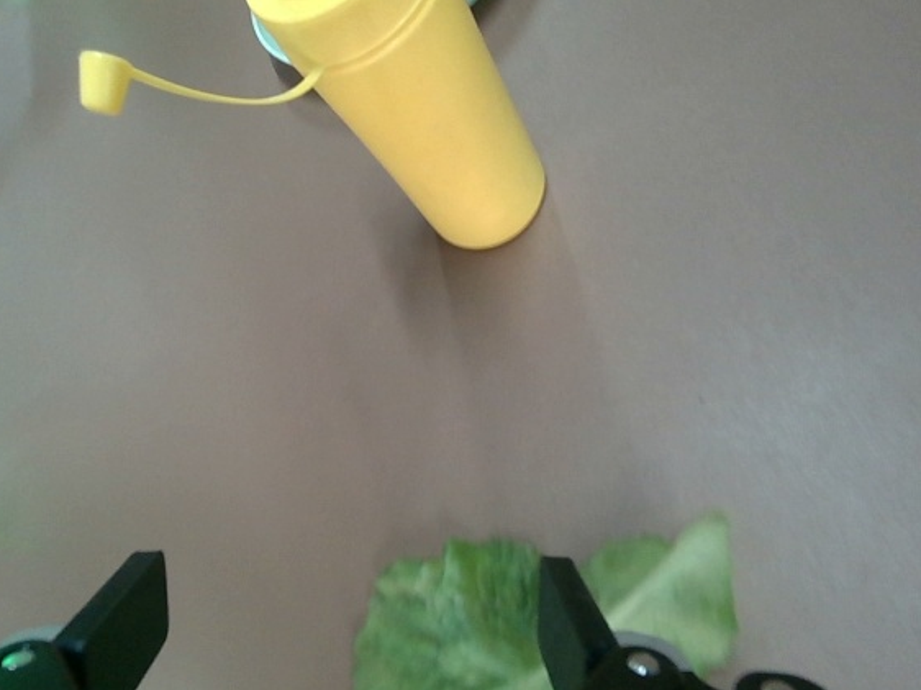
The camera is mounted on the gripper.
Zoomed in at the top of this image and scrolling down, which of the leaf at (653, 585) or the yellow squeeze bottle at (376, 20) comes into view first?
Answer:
The yellow squeeze bottle
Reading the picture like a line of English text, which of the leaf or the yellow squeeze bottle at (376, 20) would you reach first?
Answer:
The yellow squeeze bottle
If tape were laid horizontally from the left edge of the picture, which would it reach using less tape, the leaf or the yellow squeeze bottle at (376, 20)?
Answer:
The yellow squeeze bottle
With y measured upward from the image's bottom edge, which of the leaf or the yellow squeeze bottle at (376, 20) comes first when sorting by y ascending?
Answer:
The leaf
